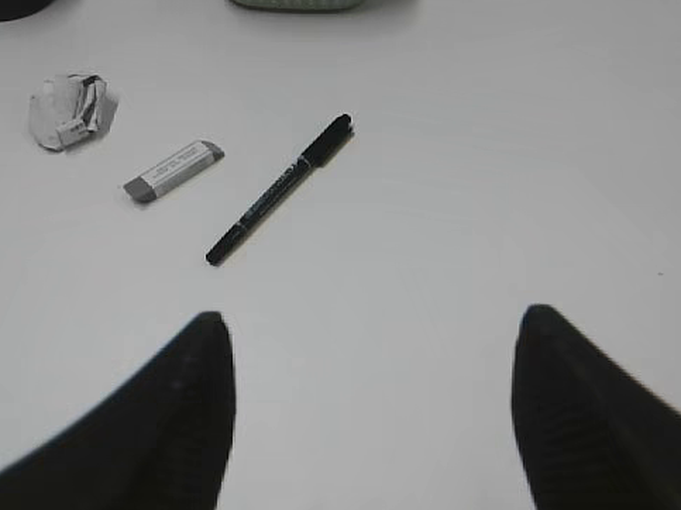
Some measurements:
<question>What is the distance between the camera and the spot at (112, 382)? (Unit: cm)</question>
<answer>About 36.9 cm.</answer>
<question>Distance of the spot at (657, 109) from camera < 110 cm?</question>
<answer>yes</answer>
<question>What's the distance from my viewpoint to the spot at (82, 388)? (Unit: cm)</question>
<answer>Depth: 36.8 cm.</answer>
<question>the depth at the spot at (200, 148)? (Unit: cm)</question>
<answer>Its depth is about 44.5 cm.</answer>
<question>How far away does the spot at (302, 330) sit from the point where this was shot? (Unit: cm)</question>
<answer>I'd estimate 38.0 cm.</answer>
